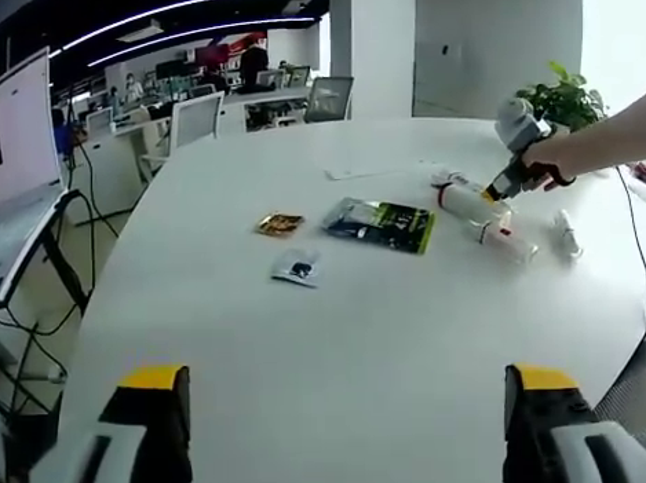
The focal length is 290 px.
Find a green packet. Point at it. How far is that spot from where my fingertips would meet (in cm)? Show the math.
Where the fingertips would meet: pixel (345, 350), depth: about 12.4 cm
Green packet: pixel (398, 227), depth: about 42.5 cm
Forward = object depth - fingertip depth = 42.5 - 12.4 = 30.1 cm
Right of the fingertips: about 7.2 cm
Down from the fingertips: about -6.6 cm
Straight-line distance = sqrt(forward^2 + right^2 + down^2) = sqrt(30.1^2 + 7.2^2 + (-6.6)^2) = 31.6 cm
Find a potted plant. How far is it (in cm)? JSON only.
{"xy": [564, 103], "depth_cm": 72.9}
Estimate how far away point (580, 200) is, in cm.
54.1
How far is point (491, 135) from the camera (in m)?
1.02
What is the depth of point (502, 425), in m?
0.18
